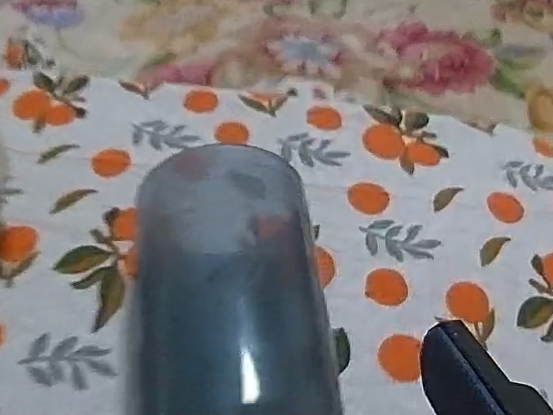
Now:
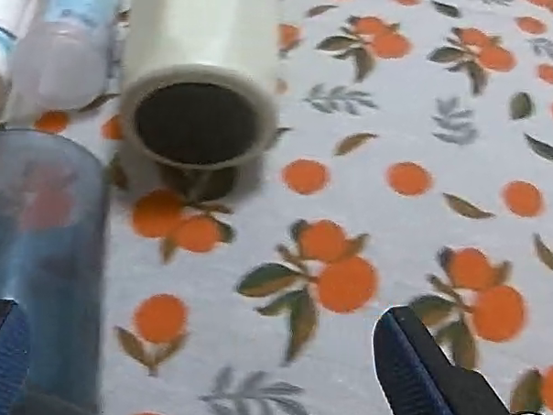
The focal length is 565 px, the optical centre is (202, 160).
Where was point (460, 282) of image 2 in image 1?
out of view
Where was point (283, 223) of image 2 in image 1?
out of view
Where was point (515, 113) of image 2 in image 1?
hidden
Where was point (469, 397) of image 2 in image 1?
on the gripper
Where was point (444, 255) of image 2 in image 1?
out of view
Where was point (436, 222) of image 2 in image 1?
out of view
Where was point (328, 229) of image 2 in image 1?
out of view
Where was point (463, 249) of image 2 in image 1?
out of view
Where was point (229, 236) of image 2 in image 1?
out of view
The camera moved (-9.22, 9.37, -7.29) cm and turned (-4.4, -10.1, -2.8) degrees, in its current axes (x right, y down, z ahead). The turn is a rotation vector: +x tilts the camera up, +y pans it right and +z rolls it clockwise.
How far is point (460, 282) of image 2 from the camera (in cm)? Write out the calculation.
Match in image 1: out of view, so can't triangulate
Depth ≈ 21.1 cm
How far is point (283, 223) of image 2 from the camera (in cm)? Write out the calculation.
Match in image 1: out of view, so can't triangulate
Depth ≈ 24.4 cm
